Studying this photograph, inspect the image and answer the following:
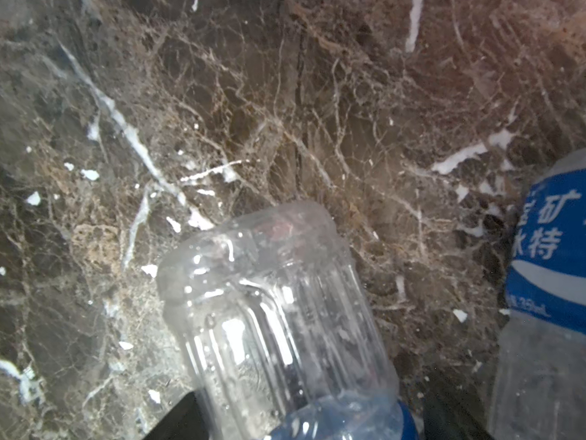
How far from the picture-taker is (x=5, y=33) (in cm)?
16.8

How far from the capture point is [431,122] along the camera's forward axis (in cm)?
13.5

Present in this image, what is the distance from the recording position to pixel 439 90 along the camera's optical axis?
13.6 cm

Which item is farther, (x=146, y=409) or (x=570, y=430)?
(x=146, y=409)

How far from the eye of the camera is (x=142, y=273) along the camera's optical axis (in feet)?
0.473

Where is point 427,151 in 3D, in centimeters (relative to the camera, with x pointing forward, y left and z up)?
(13.3, -6.3, 2.9)

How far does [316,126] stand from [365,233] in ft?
0.175

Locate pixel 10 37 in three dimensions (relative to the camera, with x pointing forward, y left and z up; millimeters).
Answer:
(167, 144, 87)

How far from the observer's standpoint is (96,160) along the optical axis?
0.154 meters

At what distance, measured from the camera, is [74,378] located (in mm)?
143

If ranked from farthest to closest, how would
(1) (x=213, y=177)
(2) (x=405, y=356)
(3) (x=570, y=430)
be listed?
1. (1) (x=213, y=177)
2. (2) (x=405, y=356)
3. (3) (x=570, y=430)

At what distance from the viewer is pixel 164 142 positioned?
150 millimetres

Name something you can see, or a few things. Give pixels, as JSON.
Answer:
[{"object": "clear blue-labelled bottle", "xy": [276, 314]}]

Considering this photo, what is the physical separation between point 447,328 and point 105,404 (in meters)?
0.163

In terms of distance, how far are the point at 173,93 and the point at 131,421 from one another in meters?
0.148

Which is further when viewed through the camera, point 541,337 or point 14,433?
point 14,433

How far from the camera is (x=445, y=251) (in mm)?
127

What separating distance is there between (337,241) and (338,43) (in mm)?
89
